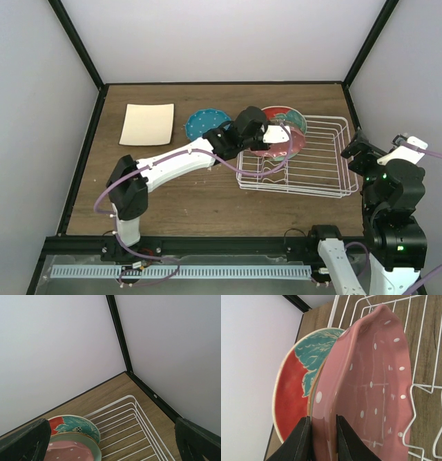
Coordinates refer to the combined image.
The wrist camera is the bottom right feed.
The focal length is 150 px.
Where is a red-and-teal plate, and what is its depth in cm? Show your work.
Position in the image: (288, 403)
Edges: (276, 430), (320, 329)
Size in the image = sqrt((320 - 276)^2 + (430 - 329)^2) = 110 px
Physical size: about 14.6 cm
Depth = focal length * physical size / size in the image = 150 * 14.6 / 110 = 19.9 cm
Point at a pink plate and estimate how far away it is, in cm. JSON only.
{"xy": [377, 385], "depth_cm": 16.5}
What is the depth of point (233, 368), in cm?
46.3
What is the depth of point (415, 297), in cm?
33.0
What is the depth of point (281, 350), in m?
0.592
